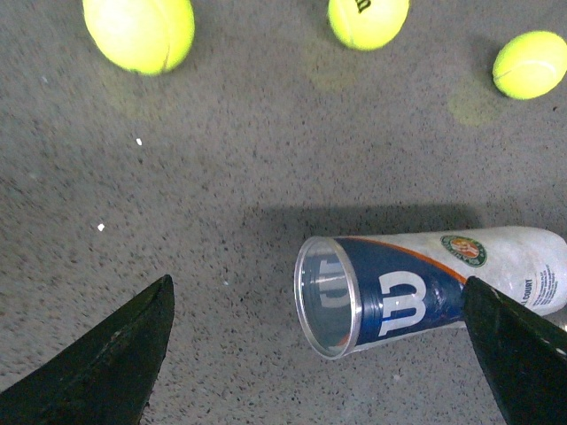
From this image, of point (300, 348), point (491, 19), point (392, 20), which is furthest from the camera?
point (491, 19)

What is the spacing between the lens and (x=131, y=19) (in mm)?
199

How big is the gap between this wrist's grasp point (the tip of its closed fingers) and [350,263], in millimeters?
85

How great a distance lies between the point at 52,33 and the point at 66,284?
0.538 ft

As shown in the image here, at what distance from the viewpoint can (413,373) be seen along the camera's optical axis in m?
0.267

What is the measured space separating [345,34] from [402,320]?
0.242 meters

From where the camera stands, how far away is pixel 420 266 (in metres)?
0.197

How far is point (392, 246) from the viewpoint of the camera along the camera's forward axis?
202 mm

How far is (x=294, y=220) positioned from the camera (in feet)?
0.854

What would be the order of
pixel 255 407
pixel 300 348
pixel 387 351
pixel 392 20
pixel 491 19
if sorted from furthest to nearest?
pixel 491 19 → pixel 392 20 → pixel 387 351 → pixel 300 348 → pixel 255 407

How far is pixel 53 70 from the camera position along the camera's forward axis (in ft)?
0.730

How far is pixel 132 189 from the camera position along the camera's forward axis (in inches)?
8.72

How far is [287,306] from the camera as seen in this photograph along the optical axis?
0.792ft

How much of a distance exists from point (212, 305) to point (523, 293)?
202mm

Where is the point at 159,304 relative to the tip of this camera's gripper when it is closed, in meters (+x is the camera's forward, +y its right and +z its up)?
(-0.011, -0.040, -0.001)

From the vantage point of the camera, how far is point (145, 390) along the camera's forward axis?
0.085 meters

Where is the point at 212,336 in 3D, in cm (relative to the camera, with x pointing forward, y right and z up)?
(21.8, -4.4, -7.3)

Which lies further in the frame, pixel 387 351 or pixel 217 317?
pixel 387 351

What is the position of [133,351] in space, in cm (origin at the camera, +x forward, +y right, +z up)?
(7.8, -3.3, -3.0)

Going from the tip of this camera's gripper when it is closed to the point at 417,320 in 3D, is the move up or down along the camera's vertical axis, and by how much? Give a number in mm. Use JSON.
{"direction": "down", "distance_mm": 34}

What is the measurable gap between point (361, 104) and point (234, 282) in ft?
0.650

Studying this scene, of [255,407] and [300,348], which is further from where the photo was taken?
[300,348]

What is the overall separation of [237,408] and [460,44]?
436 millimetres

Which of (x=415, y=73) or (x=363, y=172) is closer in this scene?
(x=363, y=172)

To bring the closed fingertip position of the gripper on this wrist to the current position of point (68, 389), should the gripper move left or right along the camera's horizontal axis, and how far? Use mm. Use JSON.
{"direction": "left", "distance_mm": 46}

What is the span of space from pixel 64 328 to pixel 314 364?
6.01 inches

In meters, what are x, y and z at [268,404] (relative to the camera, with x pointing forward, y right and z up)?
(0.220, -0.009, -0.117)
